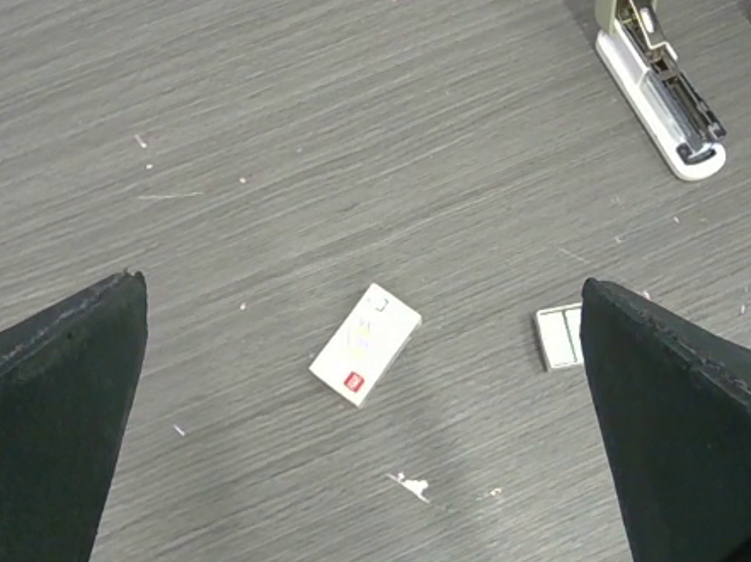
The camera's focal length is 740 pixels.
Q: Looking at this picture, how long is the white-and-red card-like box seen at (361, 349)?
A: The actual length of the white-and-red card-like box seen at (361, 349) is close to 2.1 inches.
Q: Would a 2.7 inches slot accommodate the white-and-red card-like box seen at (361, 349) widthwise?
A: Yes.
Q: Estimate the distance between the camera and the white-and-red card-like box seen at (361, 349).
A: The camera is separated from the white-and-red card-like box seen at (361, 349) by 14.4 inches.
